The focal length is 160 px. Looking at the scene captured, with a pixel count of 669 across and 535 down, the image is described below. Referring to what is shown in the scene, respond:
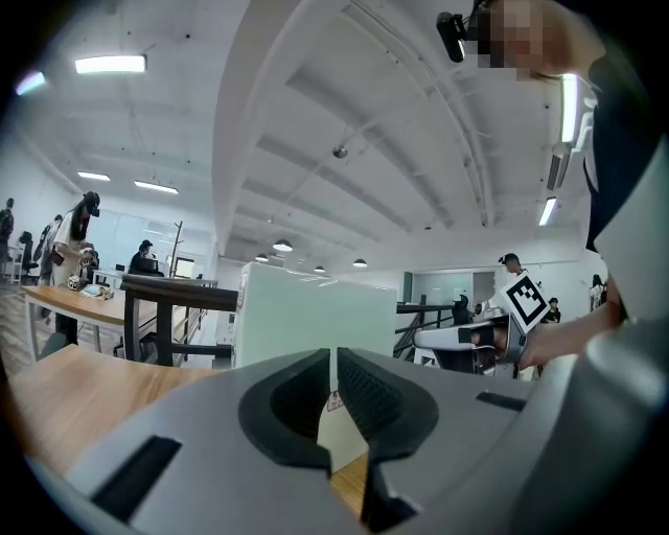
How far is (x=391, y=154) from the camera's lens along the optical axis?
253.7 cm

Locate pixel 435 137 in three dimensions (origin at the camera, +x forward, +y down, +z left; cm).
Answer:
(195.6, -228.6, -174.3)

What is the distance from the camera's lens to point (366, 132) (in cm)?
213.2

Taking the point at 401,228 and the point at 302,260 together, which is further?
the point at 302,260

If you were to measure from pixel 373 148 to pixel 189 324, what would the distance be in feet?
12.877

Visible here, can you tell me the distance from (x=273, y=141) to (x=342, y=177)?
5.857ft

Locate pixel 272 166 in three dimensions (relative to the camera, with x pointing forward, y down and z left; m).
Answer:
(3.232, -2.469, 1.452)

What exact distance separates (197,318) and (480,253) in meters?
7.730

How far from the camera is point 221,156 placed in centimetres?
114.0

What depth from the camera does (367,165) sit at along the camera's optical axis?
10.125 feet

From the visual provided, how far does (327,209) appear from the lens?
5.115 meters

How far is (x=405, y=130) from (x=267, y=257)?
660.5 centimetres

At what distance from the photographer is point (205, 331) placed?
2.371 meters

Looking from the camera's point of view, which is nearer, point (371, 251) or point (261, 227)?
point (261, 227)

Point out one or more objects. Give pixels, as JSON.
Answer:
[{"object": "box", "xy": [313, 320]}]

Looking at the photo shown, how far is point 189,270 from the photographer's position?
18.340 feet

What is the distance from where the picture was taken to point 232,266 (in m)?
6.847

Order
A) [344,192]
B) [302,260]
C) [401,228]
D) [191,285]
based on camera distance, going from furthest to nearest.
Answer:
1. [302,260]
2. [401,228]
3. [344,192]
4. [191,285]
